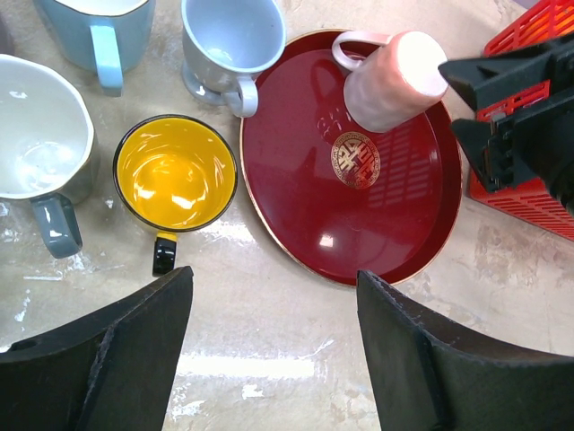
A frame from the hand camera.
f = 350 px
**Which would be the incorrect pick if the instruction was 'take the one on the right in this view', the pale mug @ column 48, row 144 or the yellow mug @ column 174, row 163?**
The pale mug.

**In pixel coordinates, is x of the pale mug @ column 48, row 144 minus x of the yellow mug @ column 174, row 163 negative or positive?**
Negative.

**If a scanner read this picture from top to bottom, which of the pale mug @ column 48, row 144 or the light blue mug @ column 102, row 35 would get scanned last?**
The pale mug.

**Which way does the light blue mug @ column 102, row 35 travel if it's shoved outward, away from the photo's middle, left or right?**
Left.

**To bring the light blue mug @ column 102, row 35 to the middle of the view, should the viewport pan left or right?**
Left.

